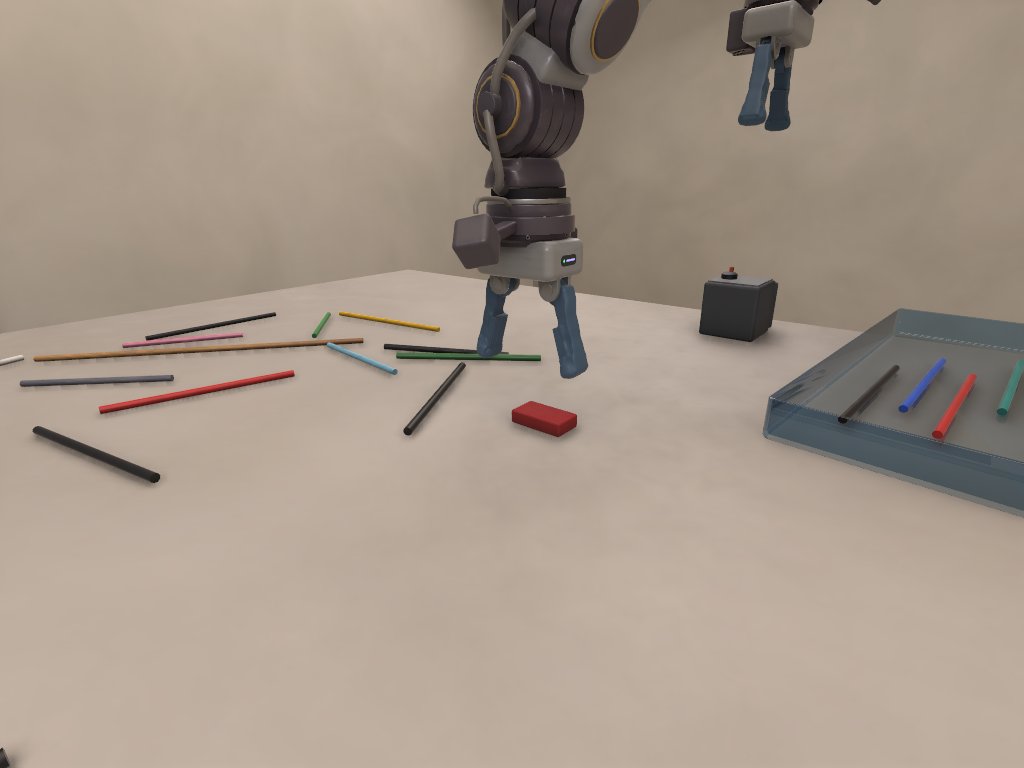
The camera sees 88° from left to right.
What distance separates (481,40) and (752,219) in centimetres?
129.5

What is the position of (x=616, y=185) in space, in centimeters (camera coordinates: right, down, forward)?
(46.3, -88.0, 235.4)

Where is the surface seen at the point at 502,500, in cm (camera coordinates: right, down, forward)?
(-0.6, 7.6, 34.5)

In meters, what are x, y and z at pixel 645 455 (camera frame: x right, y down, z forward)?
(0.100, 0.054, 0.399)

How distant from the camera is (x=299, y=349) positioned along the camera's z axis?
26.34 inches

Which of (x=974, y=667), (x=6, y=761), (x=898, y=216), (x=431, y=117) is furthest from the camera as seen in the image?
(x=431, y=117)

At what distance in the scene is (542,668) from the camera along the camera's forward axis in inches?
8.86

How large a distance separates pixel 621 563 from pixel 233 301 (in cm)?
90.6

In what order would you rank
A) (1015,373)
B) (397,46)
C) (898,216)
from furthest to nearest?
1. (397,46)
2. (898,216)
3. (1015,373)

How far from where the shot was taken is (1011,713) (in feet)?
0.67

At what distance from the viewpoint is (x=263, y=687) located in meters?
0.22

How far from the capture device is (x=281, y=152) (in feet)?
5.40

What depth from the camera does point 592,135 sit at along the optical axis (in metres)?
2.36

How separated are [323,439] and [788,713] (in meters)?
0.35

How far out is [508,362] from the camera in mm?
610

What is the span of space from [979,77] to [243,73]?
212.3 cm

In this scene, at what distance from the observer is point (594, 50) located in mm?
321

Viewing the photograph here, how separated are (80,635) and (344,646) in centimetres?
12.4

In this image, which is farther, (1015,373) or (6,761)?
(1015,373)

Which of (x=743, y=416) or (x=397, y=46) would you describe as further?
(x=397, y=46)

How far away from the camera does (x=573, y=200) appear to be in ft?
8.25

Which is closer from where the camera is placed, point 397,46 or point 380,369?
point 380,369

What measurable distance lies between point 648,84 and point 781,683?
7.825 feet
